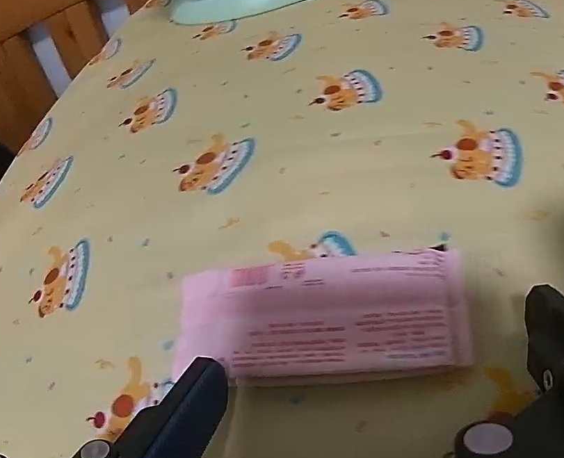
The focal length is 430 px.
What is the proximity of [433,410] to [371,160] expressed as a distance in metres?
0.103

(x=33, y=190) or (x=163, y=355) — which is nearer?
(x=163, y=355)

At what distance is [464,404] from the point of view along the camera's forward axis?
0.101m

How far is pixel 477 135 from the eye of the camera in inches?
6.50

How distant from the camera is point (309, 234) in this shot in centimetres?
15.3

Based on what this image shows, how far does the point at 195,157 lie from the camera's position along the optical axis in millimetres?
201

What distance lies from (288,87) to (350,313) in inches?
5.71

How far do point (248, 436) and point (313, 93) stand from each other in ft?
0.541

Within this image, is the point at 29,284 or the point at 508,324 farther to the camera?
the point at 29,284

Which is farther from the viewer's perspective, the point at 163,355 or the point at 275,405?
the point at 163,355

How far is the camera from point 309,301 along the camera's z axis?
0.414 ft

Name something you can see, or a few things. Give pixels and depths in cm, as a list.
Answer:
- pink pack [329,320]: 12.0 cm

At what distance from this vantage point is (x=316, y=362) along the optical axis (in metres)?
0.114

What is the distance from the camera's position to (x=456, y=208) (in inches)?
5.66

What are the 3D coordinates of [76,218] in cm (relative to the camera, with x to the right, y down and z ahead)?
(-10.4, -0.6, 19.7)

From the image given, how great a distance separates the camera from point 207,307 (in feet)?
0.455

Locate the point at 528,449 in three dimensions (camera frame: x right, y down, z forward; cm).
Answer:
(3.6, 3.5, 5.2)

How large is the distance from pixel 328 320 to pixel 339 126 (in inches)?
3.96
